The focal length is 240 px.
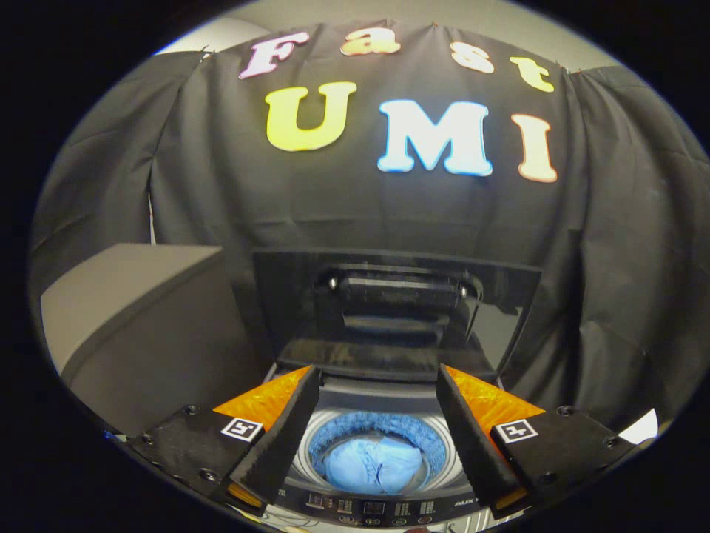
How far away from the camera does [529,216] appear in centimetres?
62.7

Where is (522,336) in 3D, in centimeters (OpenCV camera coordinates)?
(69.2, 33.3, 79.5)

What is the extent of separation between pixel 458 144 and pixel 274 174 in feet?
1.958

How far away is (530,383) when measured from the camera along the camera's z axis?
0.732 m

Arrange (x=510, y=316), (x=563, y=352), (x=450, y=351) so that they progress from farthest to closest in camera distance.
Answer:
(x=563, y=352) > (x=450, y=351) > (x=510, y=316)

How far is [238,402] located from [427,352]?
10.11 inches

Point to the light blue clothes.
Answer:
[373,464]

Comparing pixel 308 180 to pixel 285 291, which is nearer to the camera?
pixel 285 291

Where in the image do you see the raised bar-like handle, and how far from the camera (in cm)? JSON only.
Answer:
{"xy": [399, 289], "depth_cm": 25.4}

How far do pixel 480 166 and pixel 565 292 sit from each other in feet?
2.047

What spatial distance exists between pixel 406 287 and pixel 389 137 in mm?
624

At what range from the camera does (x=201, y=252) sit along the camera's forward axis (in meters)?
0.293

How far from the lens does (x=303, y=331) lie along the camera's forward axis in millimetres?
314

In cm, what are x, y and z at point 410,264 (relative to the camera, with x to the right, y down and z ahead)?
(5.7, -0.2, 24.5)

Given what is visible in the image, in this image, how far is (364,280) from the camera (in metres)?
0.260

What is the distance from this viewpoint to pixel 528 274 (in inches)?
8.62

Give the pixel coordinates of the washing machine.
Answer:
(379, 503)

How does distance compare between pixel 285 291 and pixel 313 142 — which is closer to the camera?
pixel 285 291

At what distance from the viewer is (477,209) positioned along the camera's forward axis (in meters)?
0.659

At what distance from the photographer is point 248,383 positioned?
1.185ft
